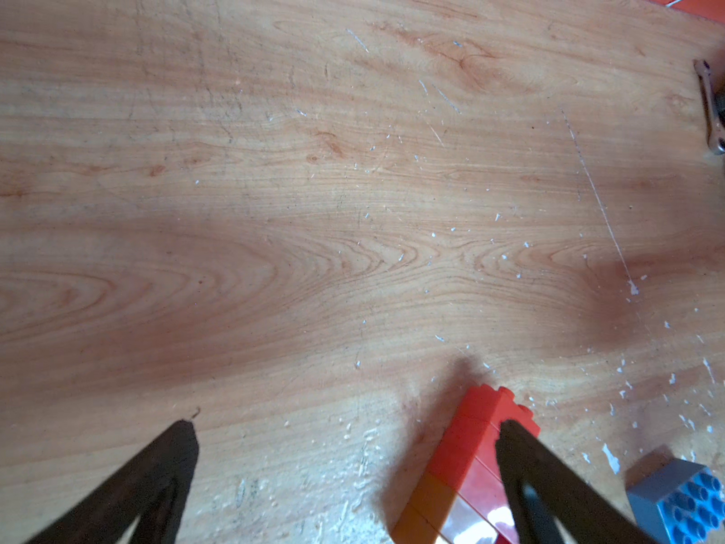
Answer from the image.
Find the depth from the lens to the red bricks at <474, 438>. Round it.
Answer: 18 cm
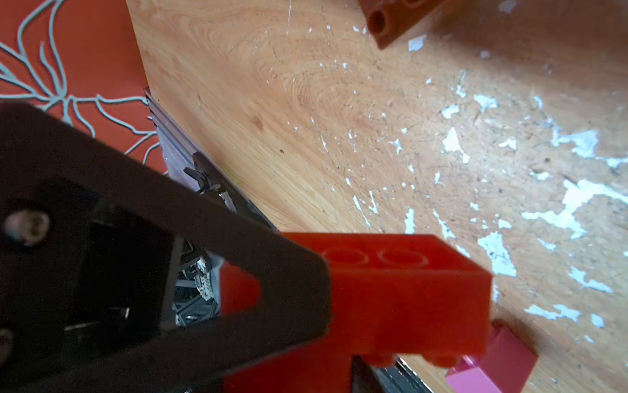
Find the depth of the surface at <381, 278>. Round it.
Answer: 7 cm
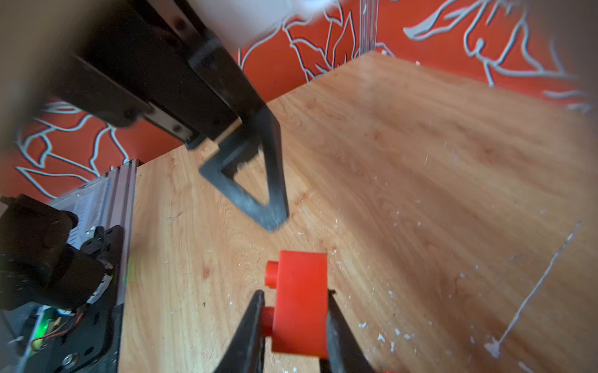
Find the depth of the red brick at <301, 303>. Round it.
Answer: 8 cm
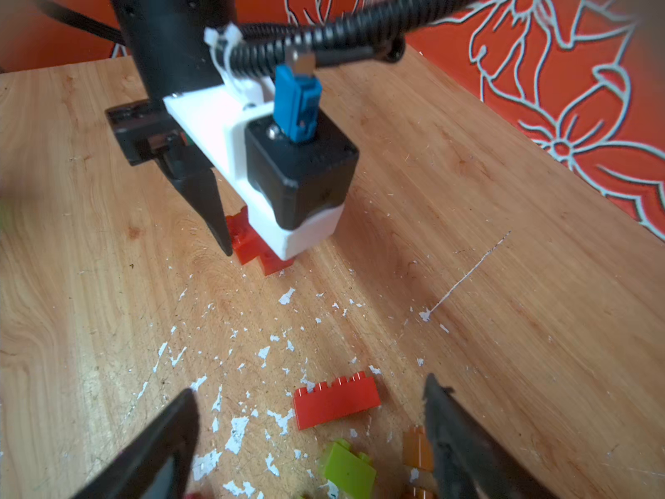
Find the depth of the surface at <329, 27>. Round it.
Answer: 8 cm
